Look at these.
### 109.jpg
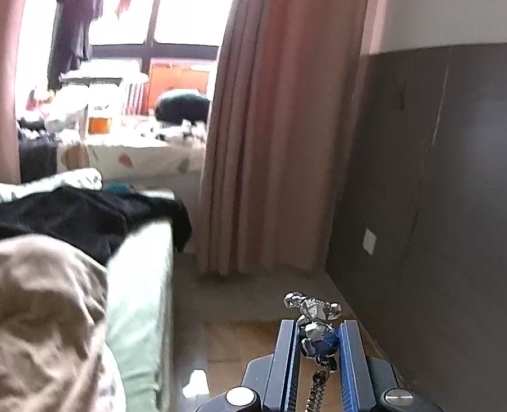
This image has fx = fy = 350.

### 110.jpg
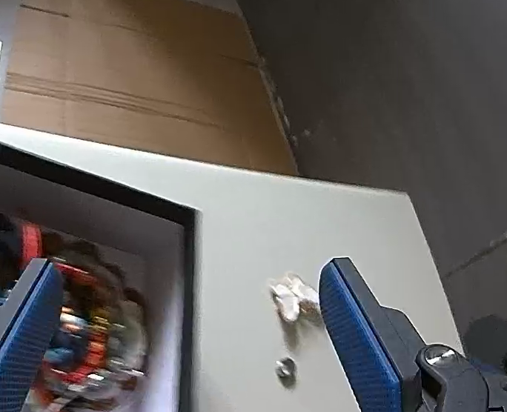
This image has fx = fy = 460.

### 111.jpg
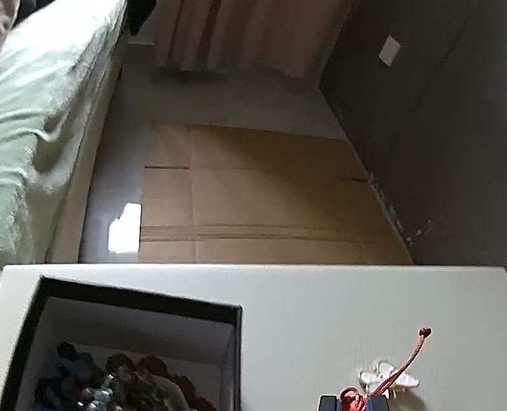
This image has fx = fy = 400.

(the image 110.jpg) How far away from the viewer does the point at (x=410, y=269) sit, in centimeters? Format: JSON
{"answer_cm": 39}
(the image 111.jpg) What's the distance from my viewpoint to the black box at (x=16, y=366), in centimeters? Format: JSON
{"answer_cm": 14}
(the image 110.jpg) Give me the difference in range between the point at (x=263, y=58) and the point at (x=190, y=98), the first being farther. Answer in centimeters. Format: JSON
{"answer_cm": 23}
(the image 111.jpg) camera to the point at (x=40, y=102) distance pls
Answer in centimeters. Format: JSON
{"answer_cm": 43}
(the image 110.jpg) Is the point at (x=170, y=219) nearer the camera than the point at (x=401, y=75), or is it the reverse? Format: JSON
{"answer": "point at (x=170, y=219)"}
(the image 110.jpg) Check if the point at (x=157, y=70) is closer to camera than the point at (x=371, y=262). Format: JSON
{"answer": false}
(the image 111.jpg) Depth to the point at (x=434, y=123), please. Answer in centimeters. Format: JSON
{"answer_cm": 96}
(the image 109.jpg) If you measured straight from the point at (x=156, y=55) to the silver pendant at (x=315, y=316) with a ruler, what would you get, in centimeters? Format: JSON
{"answer_cm": 257}
